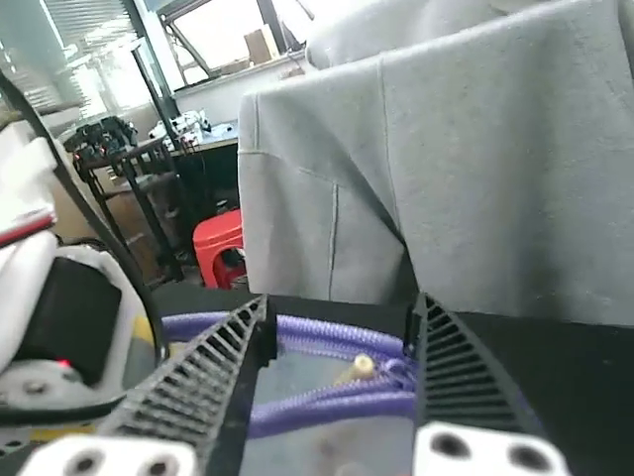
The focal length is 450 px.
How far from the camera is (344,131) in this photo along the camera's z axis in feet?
1.600

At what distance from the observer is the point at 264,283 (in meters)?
0.567

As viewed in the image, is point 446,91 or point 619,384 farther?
point 446,91

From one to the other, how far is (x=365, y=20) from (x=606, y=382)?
46.2 cm

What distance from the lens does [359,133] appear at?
48.1 cm

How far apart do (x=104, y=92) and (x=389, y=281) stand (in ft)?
7.954

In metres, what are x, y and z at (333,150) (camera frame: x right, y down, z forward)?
(0.025, -0.092, 0.502)

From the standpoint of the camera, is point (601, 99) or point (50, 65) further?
point (50, 65)

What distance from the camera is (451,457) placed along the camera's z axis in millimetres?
73

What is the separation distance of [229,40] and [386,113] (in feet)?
6.319

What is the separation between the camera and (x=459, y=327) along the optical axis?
109 mm

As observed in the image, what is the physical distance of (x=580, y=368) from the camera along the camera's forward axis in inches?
12.41

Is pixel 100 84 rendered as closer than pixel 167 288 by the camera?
No

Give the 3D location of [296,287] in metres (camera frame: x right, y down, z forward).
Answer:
(-0.018, 0.070, 0.573)

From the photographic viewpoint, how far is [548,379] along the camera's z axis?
1.037ft

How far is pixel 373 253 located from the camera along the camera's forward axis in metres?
0.536

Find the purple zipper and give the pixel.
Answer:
(327, 401)

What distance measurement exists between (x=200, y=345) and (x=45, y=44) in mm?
2670
